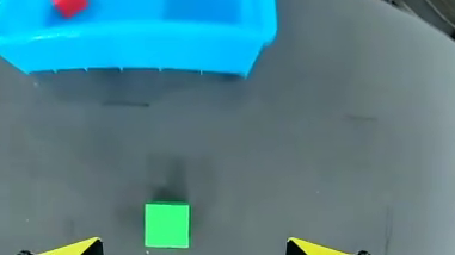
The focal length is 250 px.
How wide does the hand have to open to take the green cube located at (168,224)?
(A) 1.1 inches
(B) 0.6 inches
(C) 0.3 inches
(A) 1.1 inches
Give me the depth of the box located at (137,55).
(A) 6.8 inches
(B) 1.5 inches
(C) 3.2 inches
(A) 6.8 inches
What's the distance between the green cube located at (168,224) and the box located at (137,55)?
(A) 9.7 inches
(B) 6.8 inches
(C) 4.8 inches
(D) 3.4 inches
(C) 4.8 inches
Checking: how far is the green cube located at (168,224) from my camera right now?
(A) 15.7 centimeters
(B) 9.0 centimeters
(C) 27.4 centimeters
(A) 15.7 centimeters
